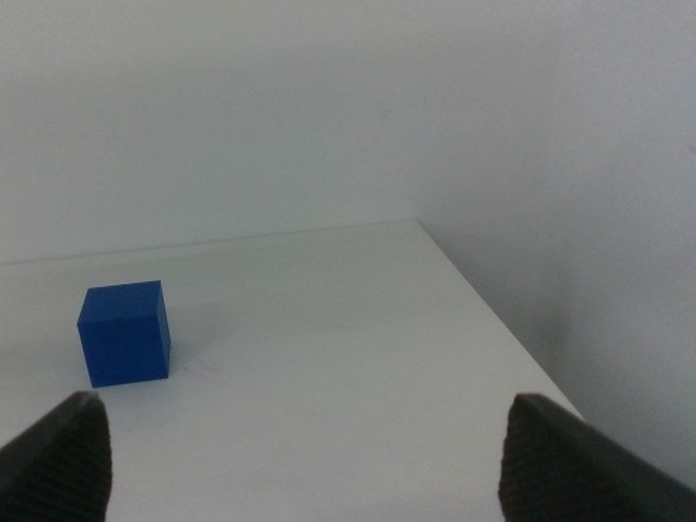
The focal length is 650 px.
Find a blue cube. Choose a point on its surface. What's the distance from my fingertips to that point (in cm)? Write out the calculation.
Where the fingertips would meet: pixel (304, 441), depth: about 11.9 cm
Blue cube: pixel (123, 319), depth: about 42.8 cm
Forward = object depth - fingertip depth = 42.8 - 11.9 = 30.9 cm
Right of the fingertips: about -9.9 cm
Down from the fingertips: about 0.4 cm
Straight-line distance = sqrt(forward^2 + right^2 + down^2) = sqrt(30.9^2 + (-9.9)^2 + 0.4^2) = 32.4 cm
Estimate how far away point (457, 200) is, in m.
0.678
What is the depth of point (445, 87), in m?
0.625
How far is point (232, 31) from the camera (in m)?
0.584
